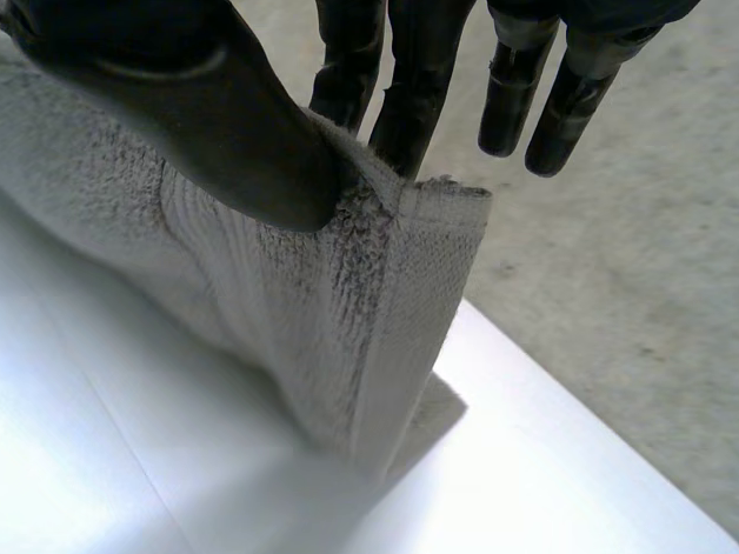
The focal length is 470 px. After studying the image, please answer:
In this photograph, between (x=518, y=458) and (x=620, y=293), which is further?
(x=620, y=293)

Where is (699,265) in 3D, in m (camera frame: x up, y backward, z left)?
(0.014, -0.547, -0.390)

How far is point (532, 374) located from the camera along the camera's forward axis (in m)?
0.62

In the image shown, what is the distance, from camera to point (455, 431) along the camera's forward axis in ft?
1.49

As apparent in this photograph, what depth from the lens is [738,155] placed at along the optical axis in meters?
0.52

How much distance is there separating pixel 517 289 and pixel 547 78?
29.2cm

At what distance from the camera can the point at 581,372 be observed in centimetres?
62.6

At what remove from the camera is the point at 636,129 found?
0.57 m

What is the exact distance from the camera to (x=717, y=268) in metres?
0.54

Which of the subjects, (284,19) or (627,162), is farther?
(284,19)

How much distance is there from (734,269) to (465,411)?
35.4cm

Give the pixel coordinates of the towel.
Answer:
[287,291]

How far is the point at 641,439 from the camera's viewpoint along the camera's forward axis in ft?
1.95

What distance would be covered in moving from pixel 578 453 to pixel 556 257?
251 mm

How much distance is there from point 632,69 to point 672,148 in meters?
0.11

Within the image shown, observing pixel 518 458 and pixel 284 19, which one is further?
pixel 284 19

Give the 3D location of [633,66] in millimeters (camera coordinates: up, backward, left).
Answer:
(259, -566, -325)

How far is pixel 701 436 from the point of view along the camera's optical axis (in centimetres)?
55.9
